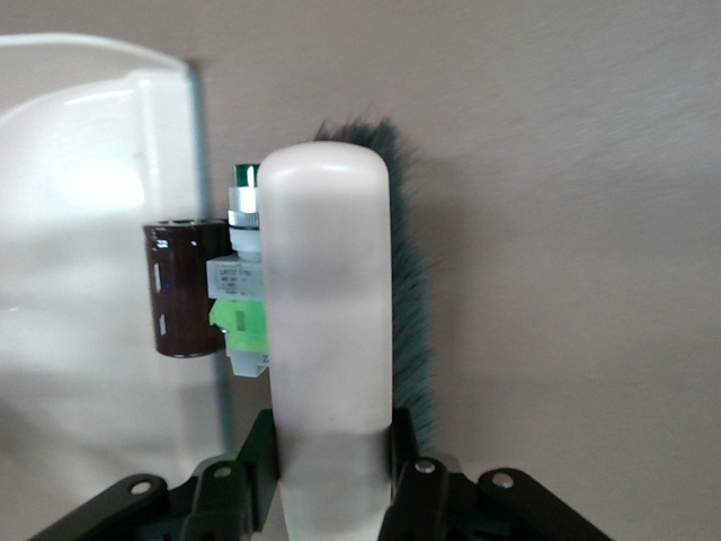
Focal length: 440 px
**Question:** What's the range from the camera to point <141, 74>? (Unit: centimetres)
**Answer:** 18.0

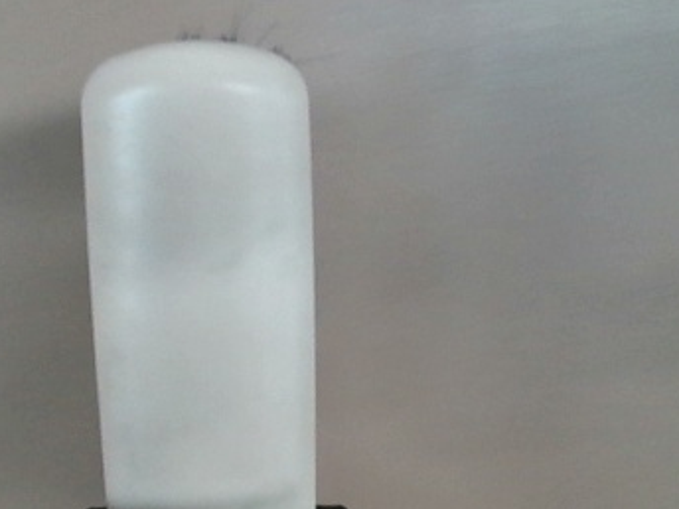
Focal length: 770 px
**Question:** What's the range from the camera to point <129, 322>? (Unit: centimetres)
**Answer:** 13.7

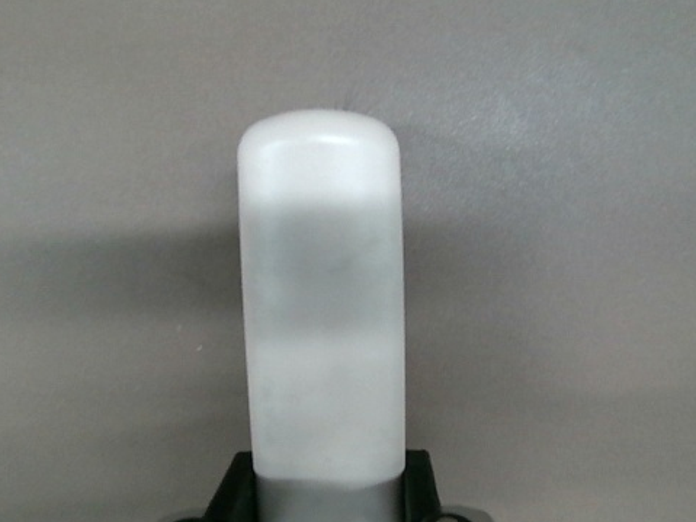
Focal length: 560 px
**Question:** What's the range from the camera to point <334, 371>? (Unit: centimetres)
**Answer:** 13.5

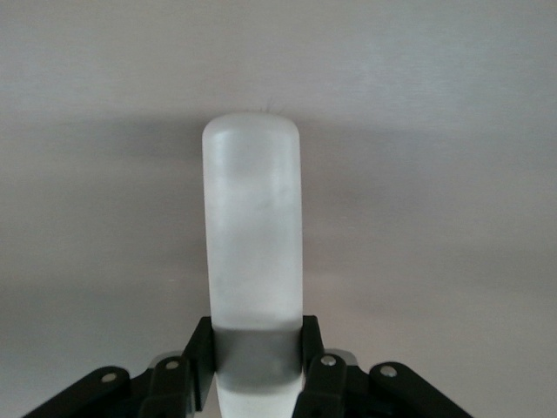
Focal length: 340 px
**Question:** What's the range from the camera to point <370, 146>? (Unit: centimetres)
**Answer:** 18.0

